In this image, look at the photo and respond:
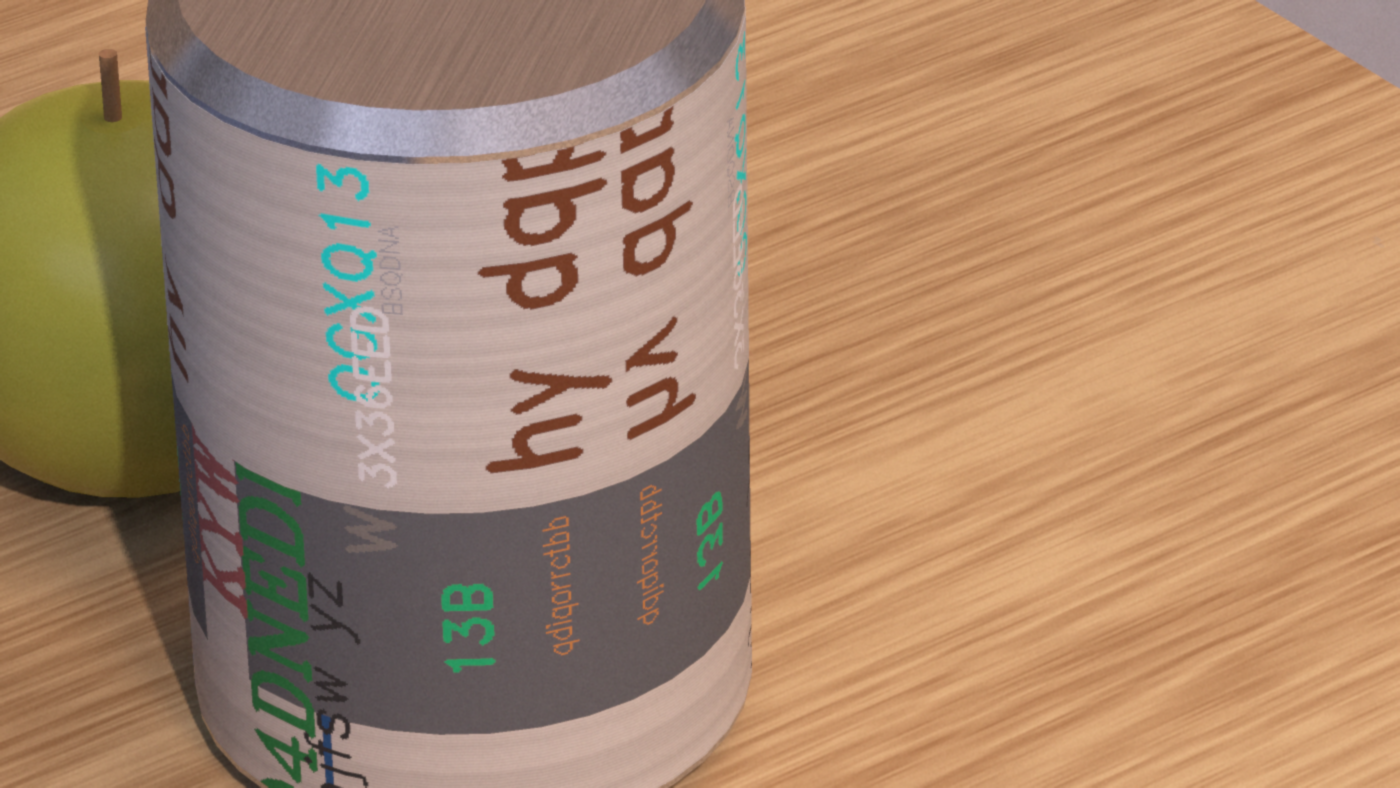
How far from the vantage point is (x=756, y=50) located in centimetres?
90.4

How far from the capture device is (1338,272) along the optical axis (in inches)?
33.35

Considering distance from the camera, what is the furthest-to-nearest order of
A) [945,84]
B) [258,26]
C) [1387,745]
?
[945,84], [1387,745], [258,26]

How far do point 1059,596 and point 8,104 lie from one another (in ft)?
0.68

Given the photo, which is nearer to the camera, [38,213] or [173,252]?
[173,252]

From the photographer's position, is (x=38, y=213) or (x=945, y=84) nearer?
(x=38, y=213)

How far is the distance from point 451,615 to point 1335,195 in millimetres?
210

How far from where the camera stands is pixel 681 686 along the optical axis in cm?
73.1

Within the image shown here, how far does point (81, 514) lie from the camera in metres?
0.80

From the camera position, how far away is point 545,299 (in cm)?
68.6

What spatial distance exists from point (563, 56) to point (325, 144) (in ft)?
0.10

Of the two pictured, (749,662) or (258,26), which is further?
(749,662)

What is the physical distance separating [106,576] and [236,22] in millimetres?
120

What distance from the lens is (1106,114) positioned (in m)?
0.89

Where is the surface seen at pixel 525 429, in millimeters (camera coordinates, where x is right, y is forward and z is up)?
(-21, 695, -4)

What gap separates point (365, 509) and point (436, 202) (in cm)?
4.6

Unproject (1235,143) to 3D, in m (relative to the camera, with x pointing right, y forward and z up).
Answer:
(0.083, 0.878, 0.039)

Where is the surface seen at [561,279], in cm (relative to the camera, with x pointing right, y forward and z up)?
(-1.7, 68.5, 1.4)

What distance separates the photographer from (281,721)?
0.73 metres

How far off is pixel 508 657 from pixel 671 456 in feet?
0.11

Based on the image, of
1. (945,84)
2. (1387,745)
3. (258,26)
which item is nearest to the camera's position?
(258,26)

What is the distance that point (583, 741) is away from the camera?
0.72 meters

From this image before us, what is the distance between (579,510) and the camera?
0.70 m
